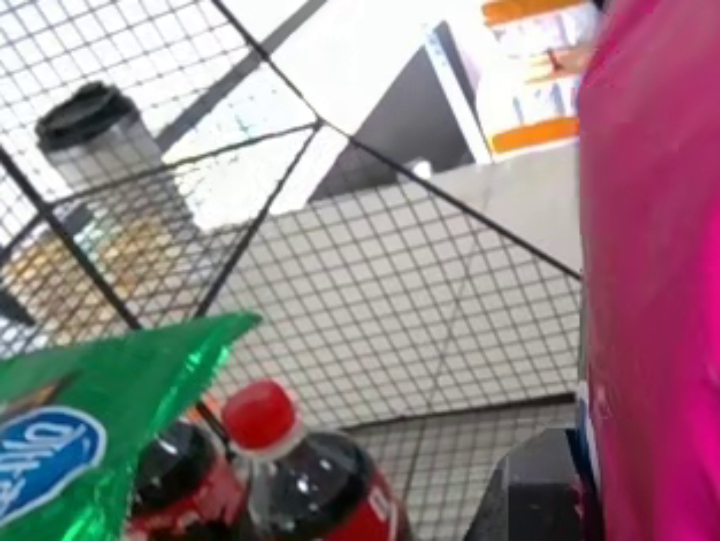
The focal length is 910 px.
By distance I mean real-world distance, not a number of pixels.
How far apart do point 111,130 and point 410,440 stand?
38.4 centimetres

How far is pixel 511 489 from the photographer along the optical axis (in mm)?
71

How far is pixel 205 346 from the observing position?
282mm

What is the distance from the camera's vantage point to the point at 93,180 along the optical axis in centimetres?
76.2

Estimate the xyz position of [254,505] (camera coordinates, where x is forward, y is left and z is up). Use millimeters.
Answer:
(375, 43, -97)

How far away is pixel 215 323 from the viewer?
0.29 metres

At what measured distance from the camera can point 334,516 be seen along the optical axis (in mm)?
368

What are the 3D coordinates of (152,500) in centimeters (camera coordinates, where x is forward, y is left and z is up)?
(41.9, 9.3, -10.5)

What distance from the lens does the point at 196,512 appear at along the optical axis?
1.400 ft

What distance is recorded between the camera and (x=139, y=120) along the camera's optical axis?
78.2cm

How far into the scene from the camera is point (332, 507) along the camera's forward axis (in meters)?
0.37

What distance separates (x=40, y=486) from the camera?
24.6 centimetres

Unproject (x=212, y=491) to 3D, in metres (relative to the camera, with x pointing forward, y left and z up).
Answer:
(0.433, 0.069, -0.105)
